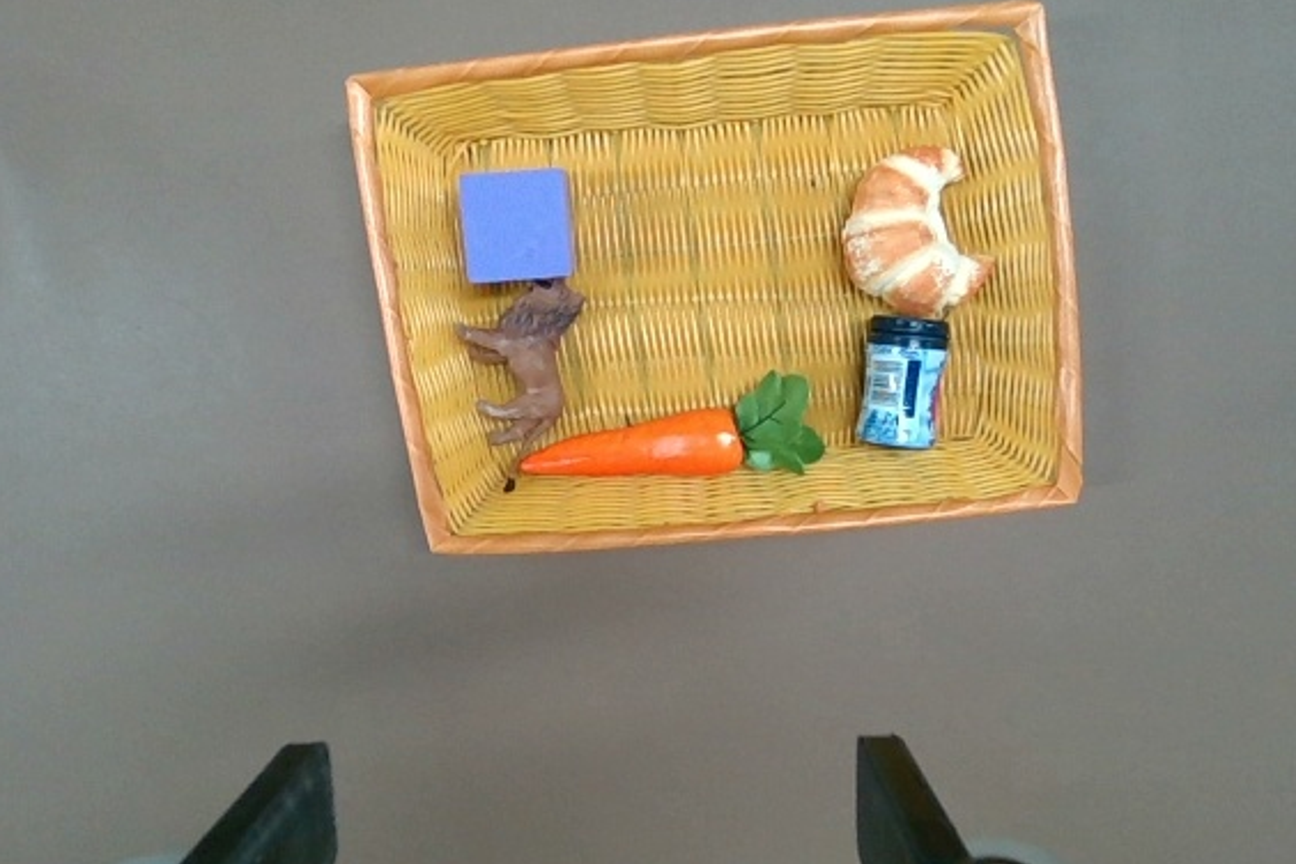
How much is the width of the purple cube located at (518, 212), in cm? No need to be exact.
around 6cm
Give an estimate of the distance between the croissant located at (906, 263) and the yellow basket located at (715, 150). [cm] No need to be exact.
around 14cm
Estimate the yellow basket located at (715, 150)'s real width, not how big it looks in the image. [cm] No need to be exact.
around 39cm
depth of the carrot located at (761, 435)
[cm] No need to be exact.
around 55cm
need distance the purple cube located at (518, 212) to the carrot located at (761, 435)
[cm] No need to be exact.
around 20cm
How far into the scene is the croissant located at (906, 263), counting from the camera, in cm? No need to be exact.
around 52cm
